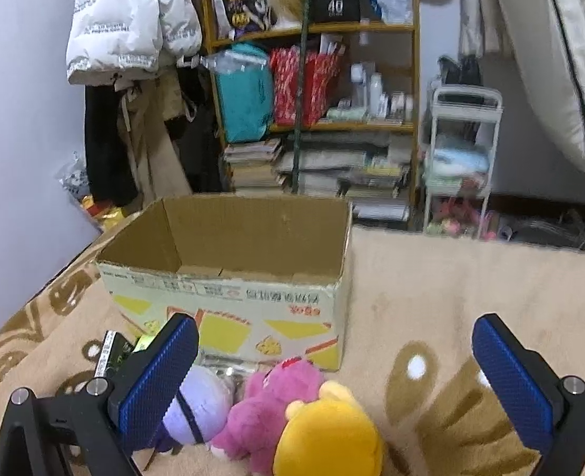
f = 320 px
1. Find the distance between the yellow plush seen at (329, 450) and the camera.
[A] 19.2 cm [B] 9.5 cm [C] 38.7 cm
[A] 19.2 cm
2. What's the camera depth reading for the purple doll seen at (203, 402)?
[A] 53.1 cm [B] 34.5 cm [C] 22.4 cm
[C] 22.4 cm
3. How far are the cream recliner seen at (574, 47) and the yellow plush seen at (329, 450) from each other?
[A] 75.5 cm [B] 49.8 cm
[A] 75.5 cm
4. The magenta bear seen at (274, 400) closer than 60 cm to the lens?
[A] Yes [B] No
[A] Yes
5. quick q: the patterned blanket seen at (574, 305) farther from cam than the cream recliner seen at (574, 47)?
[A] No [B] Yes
[A] No
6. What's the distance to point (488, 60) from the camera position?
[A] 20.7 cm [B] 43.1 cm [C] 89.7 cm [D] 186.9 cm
[C] 89.7 cm
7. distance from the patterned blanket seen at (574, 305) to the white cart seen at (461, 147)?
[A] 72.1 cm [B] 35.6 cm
[A] 72.1 cm
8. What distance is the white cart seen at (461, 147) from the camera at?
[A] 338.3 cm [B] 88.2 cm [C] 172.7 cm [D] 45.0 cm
[B] 88.2 cm
